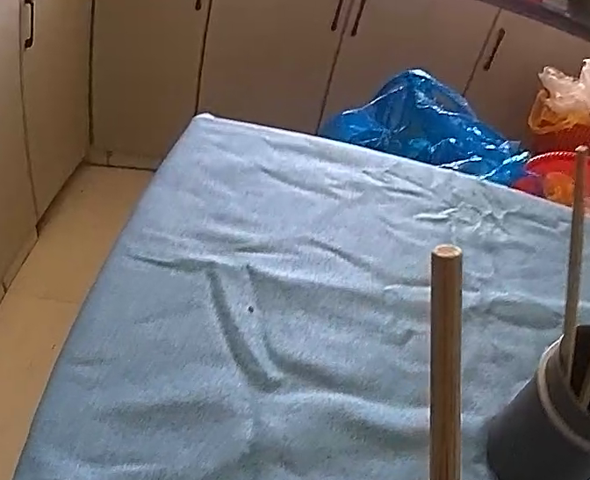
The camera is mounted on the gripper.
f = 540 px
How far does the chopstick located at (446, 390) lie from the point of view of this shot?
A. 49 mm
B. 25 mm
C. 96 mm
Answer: C.
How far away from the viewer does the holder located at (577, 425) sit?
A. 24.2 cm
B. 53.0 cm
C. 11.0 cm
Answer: A.
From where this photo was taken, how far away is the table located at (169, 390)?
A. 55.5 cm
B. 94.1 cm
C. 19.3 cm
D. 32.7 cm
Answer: D.
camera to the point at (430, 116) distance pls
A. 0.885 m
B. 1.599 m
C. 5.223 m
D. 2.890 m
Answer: A.
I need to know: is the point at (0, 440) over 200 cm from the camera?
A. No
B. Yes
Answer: A.
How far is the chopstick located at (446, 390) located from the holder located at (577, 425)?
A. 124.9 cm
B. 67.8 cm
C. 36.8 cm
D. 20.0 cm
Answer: D.
